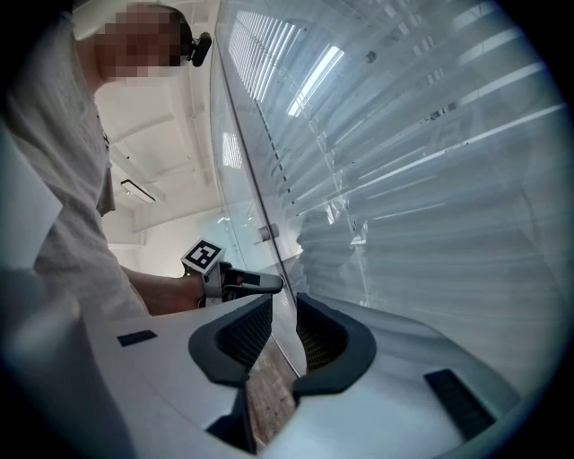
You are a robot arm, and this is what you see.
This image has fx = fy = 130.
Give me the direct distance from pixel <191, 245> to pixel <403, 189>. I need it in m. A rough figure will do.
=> ~4.70m
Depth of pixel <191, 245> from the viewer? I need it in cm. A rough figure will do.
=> ~368cm
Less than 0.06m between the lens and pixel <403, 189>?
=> no
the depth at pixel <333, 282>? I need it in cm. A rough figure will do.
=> ~18cm
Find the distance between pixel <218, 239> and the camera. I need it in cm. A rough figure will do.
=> ~400cm
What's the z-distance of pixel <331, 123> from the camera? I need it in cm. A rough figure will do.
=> ~11cm
